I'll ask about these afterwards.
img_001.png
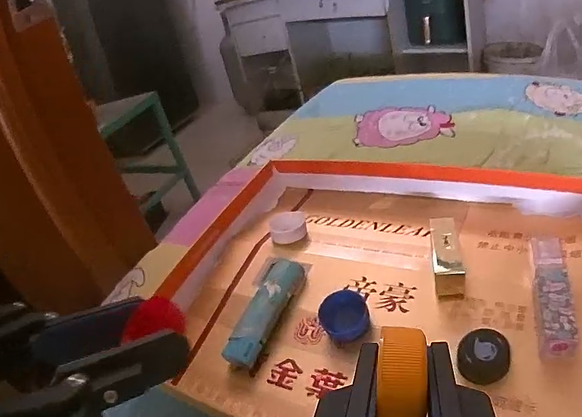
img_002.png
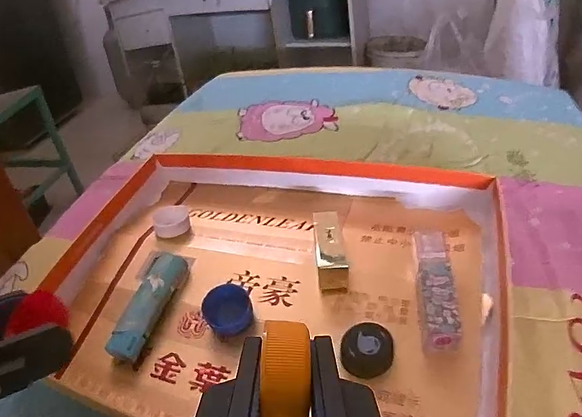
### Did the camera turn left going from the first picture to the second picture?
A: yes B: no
B

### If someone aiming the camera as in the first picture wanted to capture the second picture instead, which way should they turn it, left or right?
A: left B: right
B

